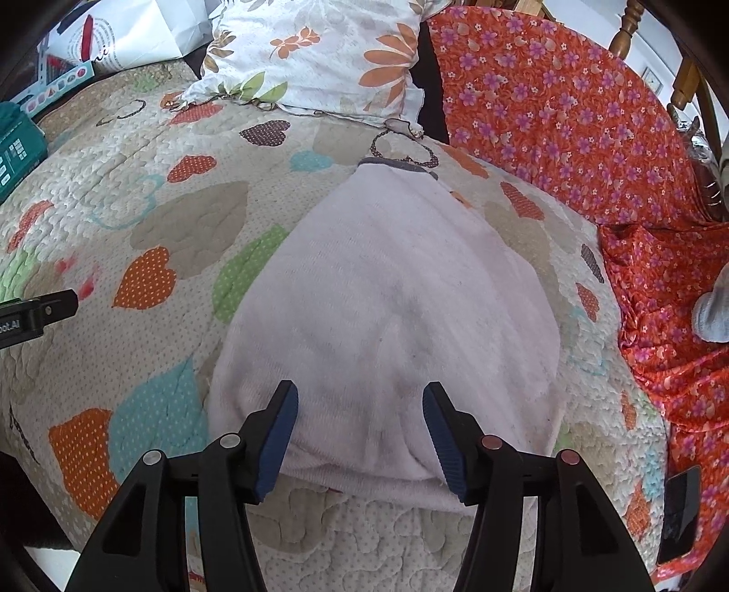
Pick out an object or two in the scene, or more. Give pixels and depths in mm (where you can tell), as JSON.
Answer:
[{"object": "dark phone", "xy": [679, 514]}, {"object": "heart-patterned quilt", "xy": [136, 191], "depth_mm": 214}, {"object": "pale pink folded garment", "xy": [387, 310], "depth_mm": 145}, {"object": "white bag", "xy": [132, 36]}, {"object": "orange flowered cloth", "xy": [569, 127]}, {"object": "floral pillow", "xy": [328, 49]}]

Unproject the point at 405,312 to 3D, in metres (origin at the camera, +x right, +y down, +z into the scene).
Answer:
(0.024, -0.001, 0.146)

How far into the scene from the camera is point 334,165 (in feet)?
0.956

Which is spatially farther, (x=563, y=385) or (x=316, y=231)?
(x=563, y=385)

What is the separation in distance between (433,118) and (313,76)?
0.234 m

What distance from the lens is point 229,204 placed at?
229 mm

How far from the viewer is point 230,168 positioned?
261 mm

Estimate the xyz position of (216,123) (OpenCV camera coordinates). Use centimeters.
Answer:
(-21.2, -28.1, 30.4)

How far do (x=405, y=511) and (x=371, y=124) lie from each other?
1.543ft

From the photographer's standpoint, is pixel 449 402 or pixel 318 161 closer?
pixel 449 402

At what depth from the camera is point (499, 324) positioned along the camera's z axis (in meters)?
0.165

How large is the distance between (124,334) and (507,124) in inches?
24.38

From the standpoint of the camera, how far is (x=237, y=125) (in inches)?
12.19

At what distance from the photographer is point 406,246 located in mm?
165

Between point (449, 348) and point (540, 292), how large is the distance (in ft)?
0.551

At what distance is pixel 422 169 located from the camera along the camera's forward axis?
0.944 feet

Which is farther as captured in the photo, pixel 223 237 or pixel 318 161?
pixel 318 161

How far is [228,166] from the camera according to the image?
0.262 metres
